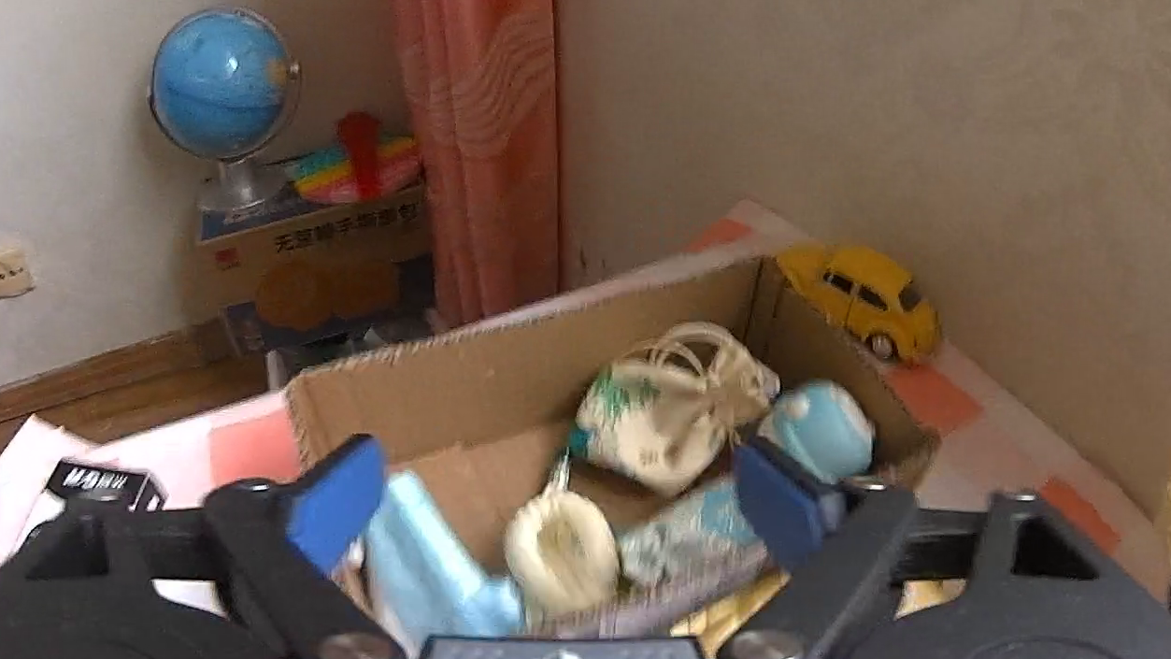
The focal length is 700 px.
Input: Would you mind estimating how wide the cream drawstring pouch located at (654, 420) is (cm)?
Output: around 8.0 centimeters
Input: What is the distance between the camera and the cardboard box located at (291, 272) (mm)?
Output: around 919 millimeters
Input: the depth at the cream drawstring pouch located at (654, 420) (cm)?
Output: around 30.4 centimeters
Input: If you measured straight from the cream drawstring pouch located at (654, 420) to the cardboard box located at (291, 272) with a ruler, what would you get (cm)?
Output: around 74.7 centimeters
